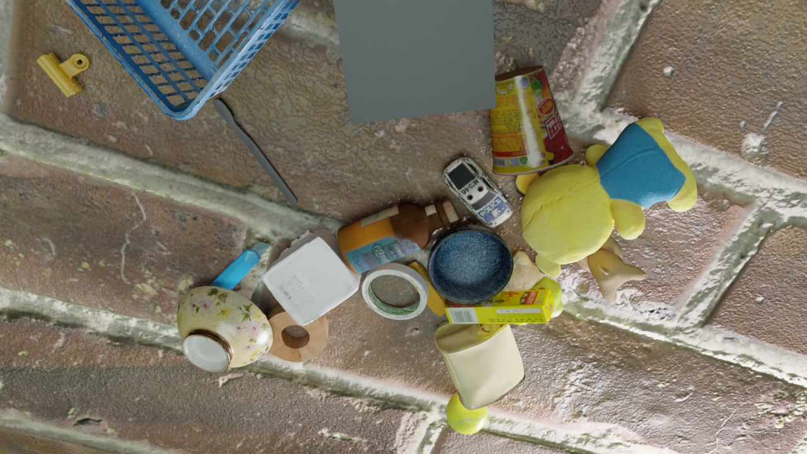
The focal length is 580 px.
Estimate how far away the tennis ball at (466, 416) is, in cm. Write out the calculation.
Opposite edges: (446, 407), (484, 425)
Actual span: about 6.6 cm
Span in pixels = sqrt((484 - 446)^2 + (425 - 407)^2) = 42 px
Depth = focal length * actual span / span in pixels = 580 * 6.6 / 42 = 91.1 cm
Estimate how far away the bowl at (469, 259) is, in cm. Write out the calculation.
Opposite edges: (427, 264), (513, 264)
Actual span: about 11.7 cm
Span in pixels = 513 - 427 = 86 px
Depth = focal length * actual span / span in pixels = 580 * 11.7 / 86 = 78.9 cm
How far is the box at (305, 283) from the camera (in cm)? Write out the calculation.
Opposite edges: (268, 289), (337, 241)
Actual span: about 11.8 cm
Span in pixels = sqrt((337 - 268)^2 + (289 - 241)^2) = 84 px
Depth = focal length * actual span / span in pixels = 580 * 11.8 / 84 = 81.5 cm
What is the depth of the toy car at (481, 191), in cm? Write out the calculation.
Opposite edges: (450, 163), (505, 221)
Actual span: about 10.5 cm
Span in pixels = sqrt((505 - 450)^2 + (221 - 163)^2) = 80 px
Depth = focal length * actual span / span in pixels = 580 * 10.5 / 80 = 76.1 cm
